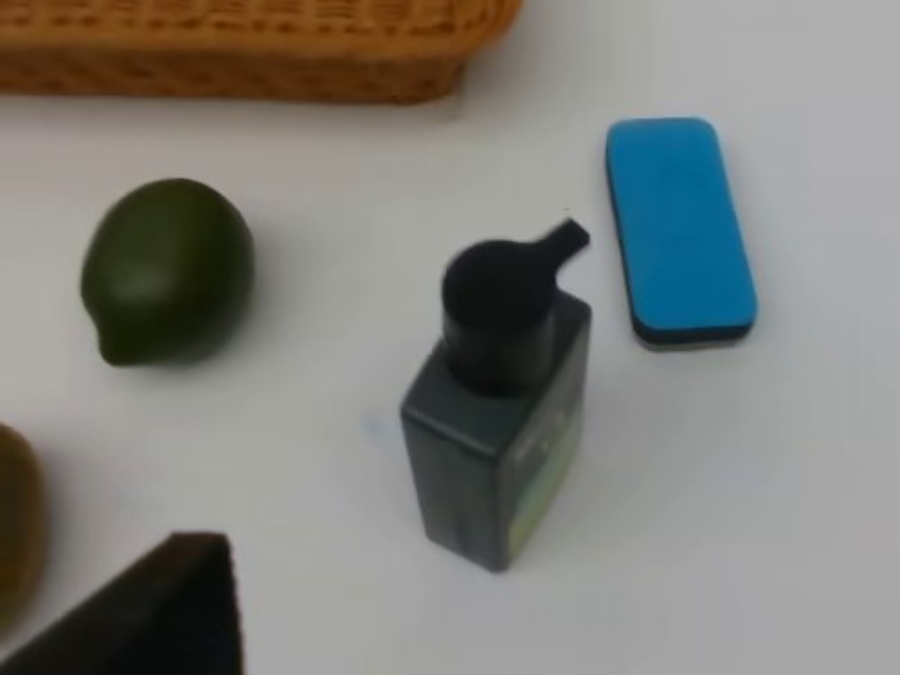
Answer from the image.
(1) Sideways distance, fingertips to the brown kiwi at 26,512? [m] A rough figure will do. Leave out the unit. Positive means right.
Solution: -0.18
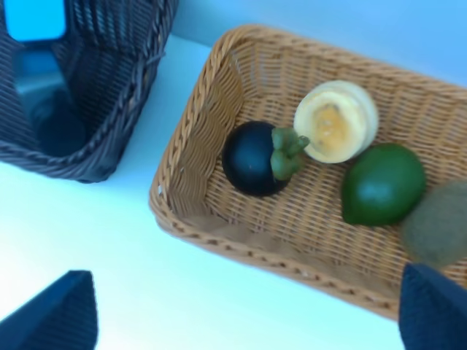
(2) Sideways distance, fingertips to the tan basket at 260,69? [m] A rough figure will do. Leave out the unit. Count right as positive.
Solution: +0.02
